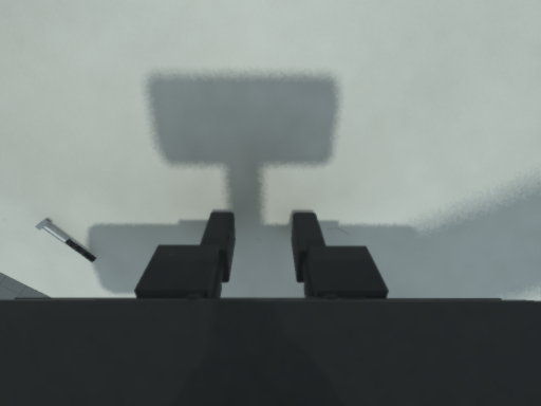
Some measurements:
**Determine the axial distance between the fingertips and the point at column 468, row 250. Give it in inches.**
0.2 in

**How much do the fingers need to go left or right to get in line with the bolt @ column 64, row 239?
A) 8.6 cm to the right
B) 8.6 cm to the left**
B) 8.6 cm to the left

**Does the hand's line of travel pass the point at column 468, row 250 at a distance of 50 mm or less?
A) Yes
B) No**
B) No

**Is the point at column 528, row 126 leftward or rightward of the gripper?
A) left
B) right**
B) right

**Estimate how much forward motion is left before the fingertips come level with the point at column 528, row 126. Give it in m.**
0.005 m

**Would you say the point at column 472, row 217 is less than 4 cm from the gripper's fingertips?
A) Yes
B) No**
B) No

